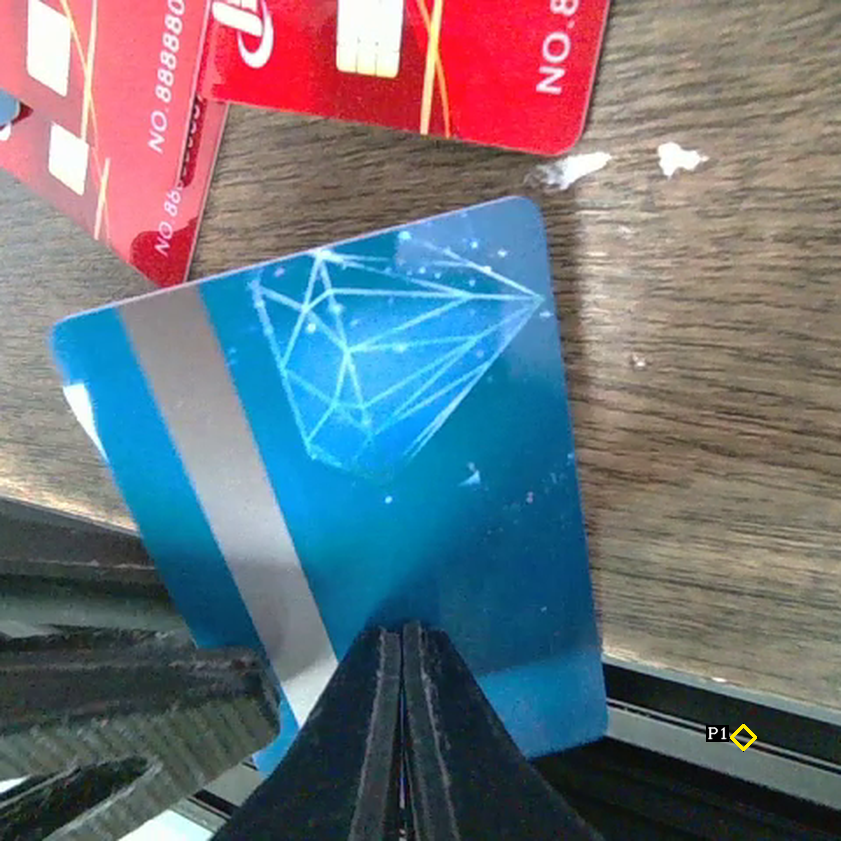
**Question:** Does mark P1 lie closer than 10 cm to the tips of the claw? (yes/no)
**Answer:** Yes.

